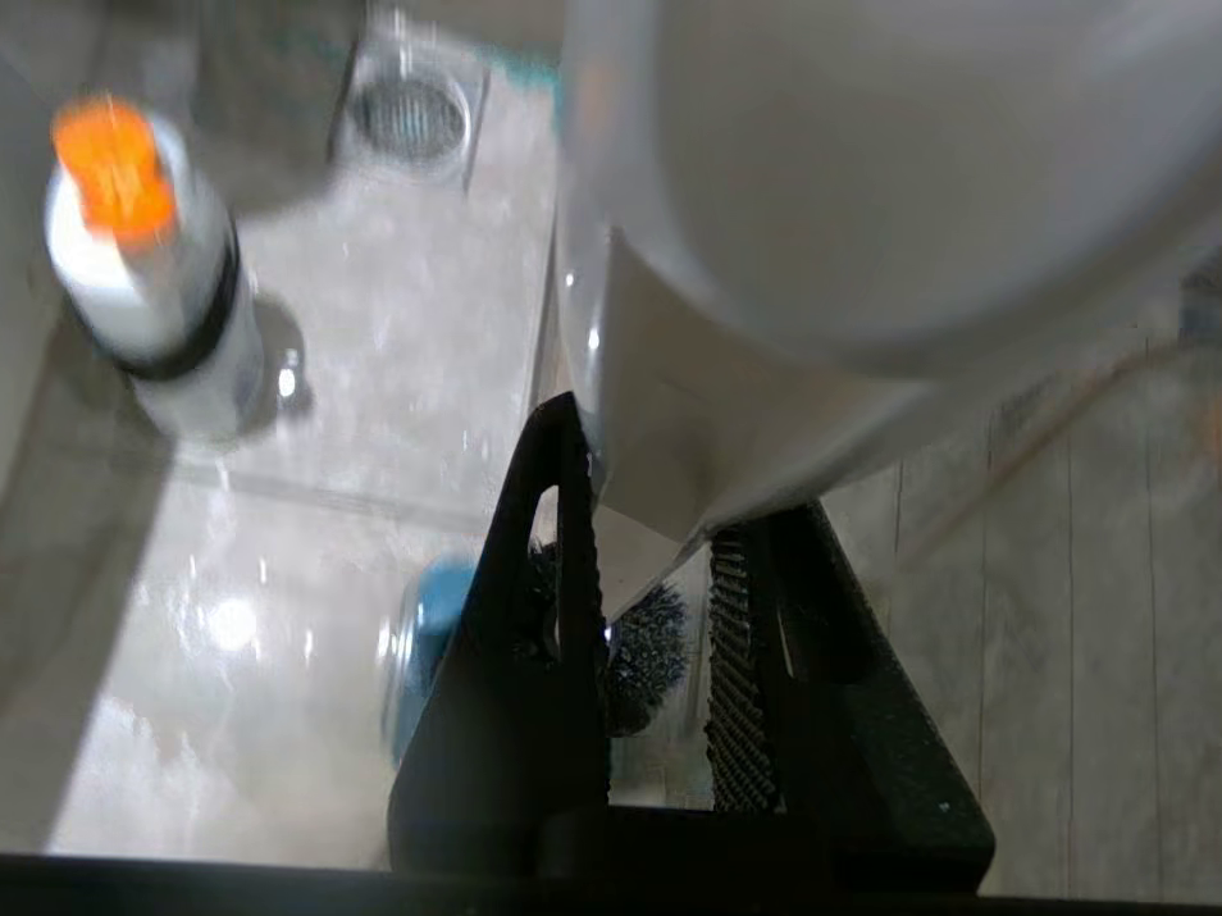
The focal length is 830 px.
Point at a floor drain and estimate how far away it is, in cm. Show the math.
Position in the image: (406, 110)
Edges: (355, 102), (463, 138)
Span in the image = √((463 - 355)² + (138 - 102)²) = 114 px
True span ≈ 8.2 cm
Depth = focal length · true span / span in the image = 830 · 8.2 / 114 = 59.7 cm
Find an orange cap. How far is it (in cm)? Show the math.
Position in the image: (105, 145)
Edges: (77, 183), (157, 157)
Span in the image = √((157 - 77)² + (183 - 157)²) = 84 px
True span ≈ 2.7 cm
Depth = focal length · true span / span in the image = 830 · 2.7 / 84 = 26.7 cm
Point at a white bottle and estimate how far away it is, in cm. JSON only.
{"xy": [138, 222], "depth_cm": 27.3}
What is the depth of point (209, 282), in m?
0.358
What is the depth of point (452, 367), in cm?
57.9
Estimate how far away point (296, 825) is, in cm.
49.3
